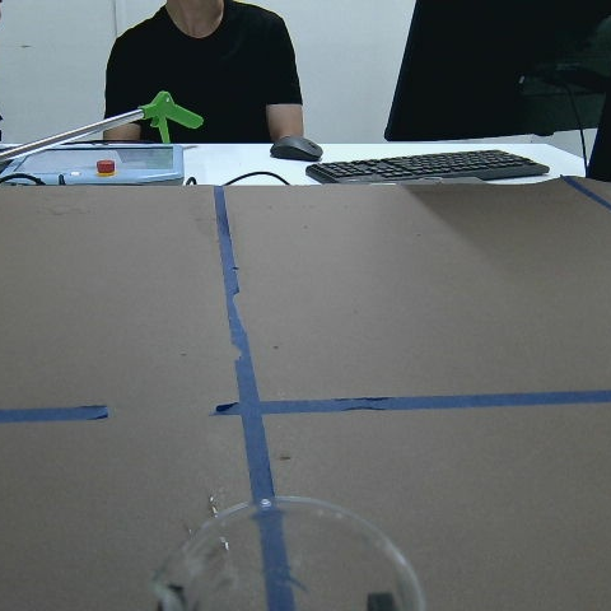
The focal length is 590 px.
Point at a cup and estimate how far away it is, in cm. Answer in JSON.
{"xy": [278, 553], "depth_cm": 22.1}
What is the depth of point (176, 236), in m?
0.516
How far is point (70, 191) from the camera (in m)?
0.624
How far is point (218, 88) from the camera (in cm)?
141.2
